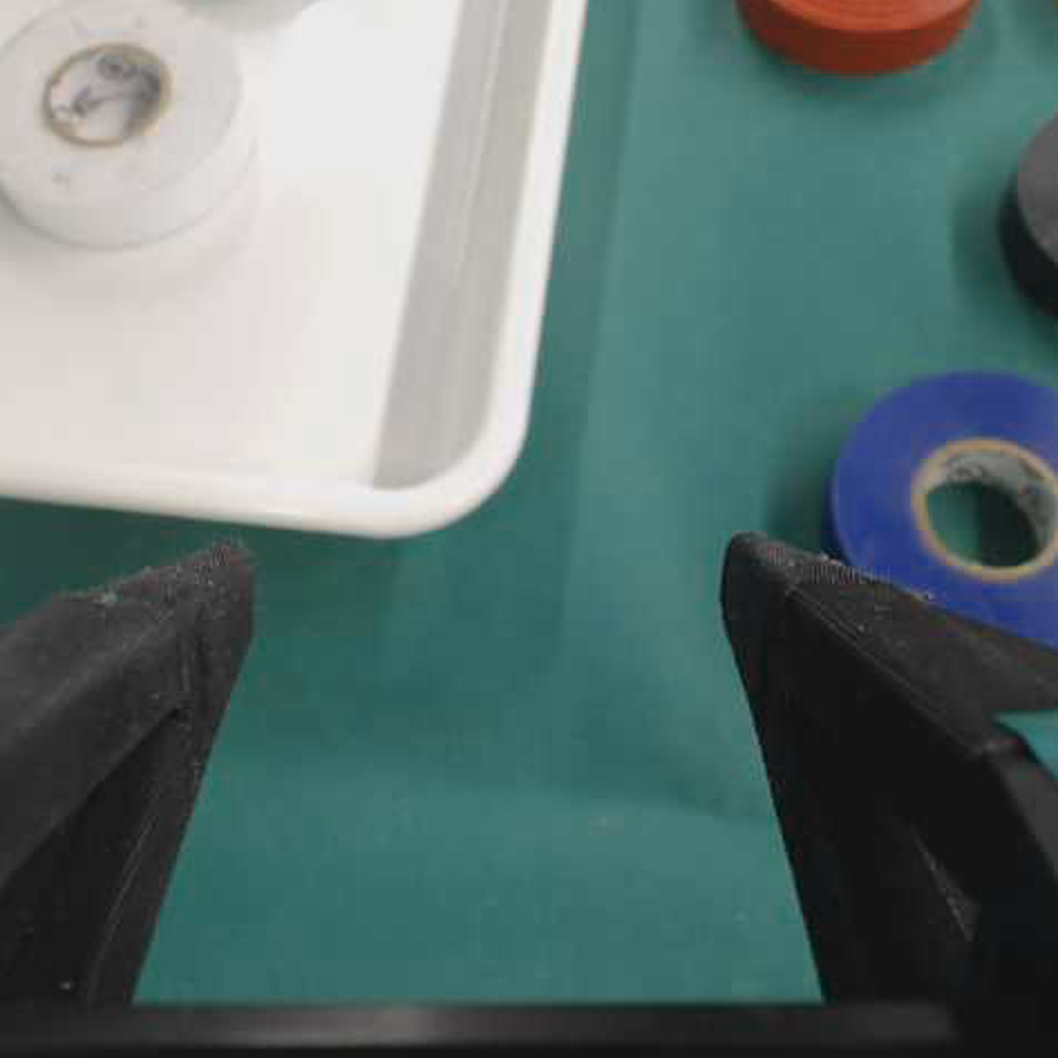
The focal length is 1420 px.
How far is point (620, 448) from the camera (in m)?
0.367
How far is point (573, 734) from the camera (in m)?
0.338
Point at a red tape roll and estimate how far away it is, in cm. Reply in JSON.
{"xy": [830, 32], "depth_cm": 39.9}
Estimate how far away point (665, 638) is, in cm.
34.6
